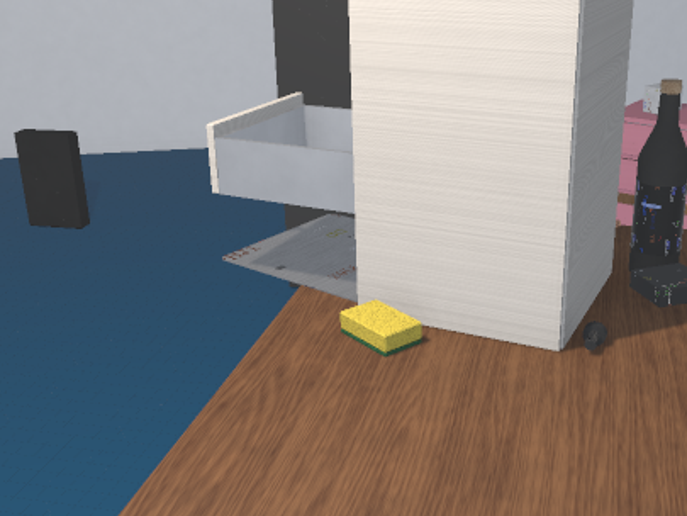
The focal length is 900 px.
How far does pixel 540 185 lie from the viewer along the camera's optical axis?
42.75 inches

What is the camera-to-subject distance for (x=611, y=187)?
4.221ft

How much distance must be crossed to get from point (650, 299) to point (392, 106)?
0.482m

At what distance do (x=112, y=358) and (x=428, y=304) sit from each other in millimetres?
1660

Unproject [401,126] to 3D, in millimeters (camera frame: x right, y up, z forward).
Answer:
(75, 169, 1150)

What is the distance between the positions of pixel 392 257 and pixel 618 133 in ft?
1.241

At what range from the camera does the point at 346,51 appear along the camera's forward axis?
2749 mm

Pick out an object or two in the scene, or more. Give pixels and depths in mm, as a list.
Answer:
- box [670, 284]: 1271 mm
- sponge [380, 328]: 1168 mm
- bottle [660, 187]: 1304 mm

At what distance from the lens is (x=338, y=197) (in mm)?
1264

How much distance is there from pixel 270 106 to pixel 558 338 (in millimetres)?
607

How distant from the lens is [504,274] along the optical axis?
1.151m

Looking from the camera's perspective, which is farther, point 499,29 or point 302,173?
point 302,173

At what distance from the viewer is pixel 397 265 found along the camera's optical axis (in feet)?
4.019

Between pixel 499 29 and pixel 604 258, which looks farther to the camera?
pixel 604 258

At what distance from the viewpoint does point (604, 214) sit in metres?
1.271

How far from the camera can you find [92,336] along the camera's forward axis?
9.215ft

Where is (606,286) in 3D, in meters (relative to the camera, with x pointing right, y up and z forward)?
(0.401, -0.042, 1.344)
